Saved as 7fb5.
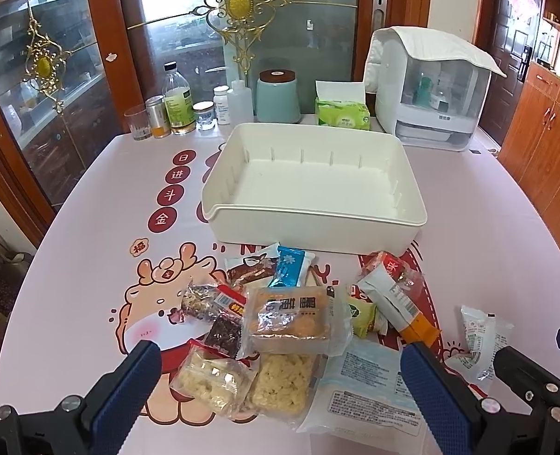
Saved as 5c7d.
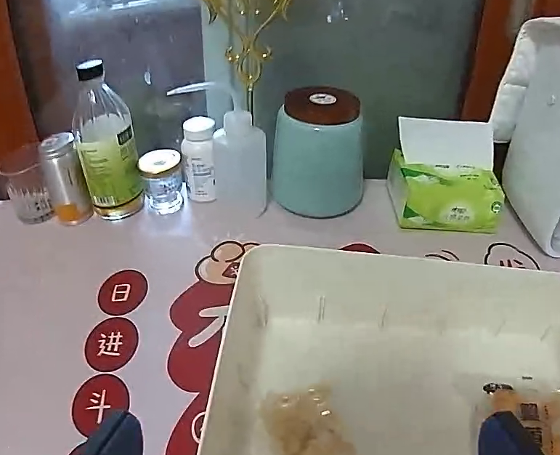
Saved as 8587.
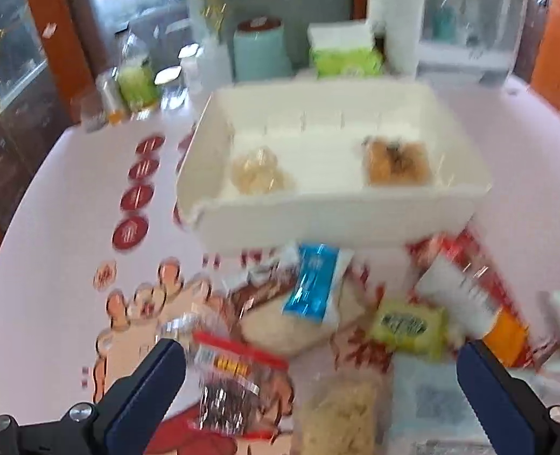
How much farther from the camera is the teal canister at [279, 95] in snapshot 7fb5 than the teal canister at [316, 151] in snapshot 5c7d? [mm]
143mm
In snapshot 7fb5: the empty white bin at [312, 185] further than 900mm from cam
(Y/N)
N
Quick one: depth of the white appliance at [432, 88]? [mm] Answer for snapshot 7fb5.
532mm
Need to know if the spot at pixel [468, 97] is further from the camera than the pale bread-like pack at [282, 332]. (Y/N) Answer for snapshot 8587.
Y
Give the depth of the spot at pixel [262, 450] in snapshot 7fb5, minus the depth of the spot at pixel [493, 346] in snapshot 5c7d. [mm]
-151mm
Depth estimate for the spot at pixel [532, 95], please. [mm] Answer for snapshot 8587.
573mm
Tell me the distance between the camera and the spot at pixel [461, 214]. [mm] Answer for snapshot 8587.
296mm
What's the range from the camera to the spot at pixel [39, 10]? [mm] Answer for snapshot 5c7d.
455mm
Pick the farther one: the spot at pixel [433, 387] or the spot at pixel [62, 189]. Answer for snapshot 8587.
The spot at pixel [62, 189]
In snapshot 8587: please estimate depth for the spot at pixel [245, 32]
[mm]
529mm
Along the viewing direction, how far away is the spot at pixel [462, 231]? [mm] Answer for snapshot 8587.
341mm
